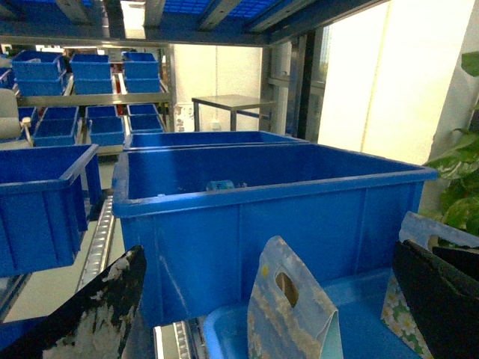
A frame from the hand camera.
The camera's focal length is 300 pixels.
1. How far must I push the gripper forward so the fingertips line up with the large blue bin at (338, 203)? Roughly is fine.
around 271 mm
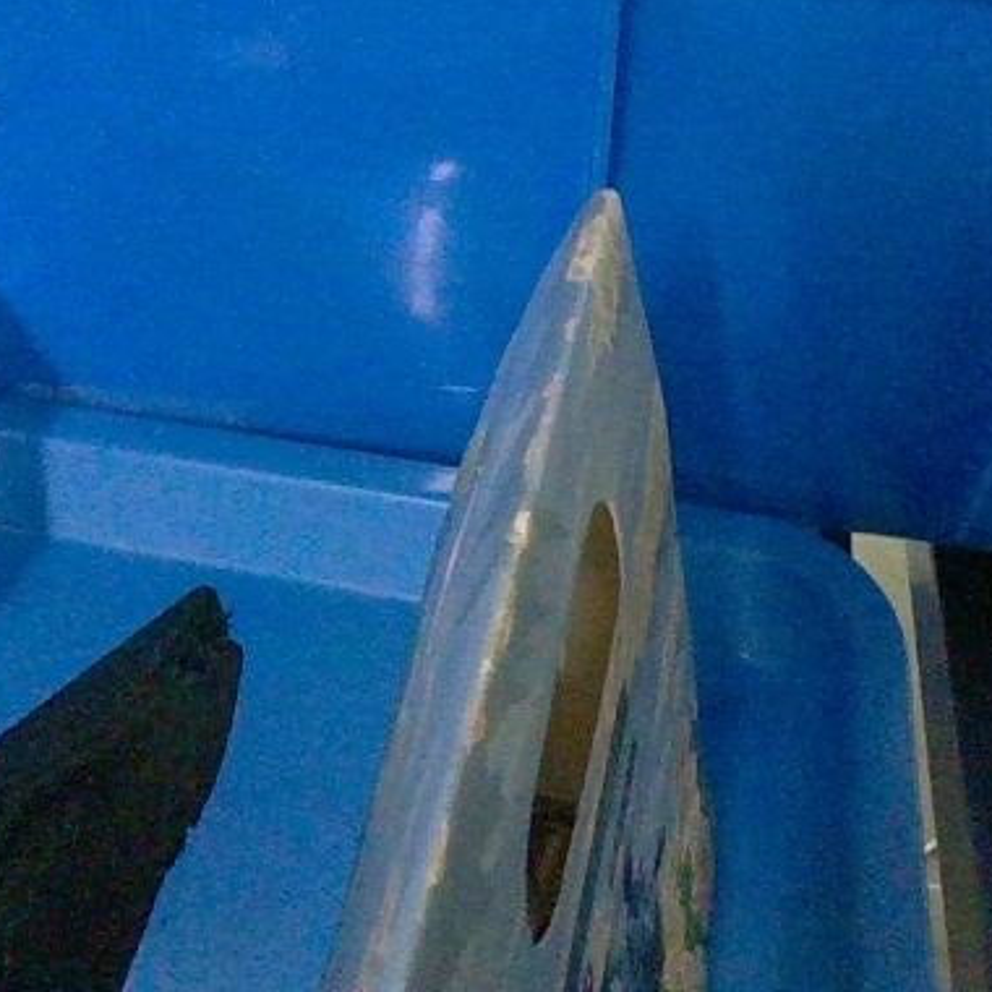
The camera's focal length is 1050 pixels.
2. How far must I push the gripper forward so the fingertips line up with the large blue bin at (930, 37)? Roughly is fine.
around 108 mm
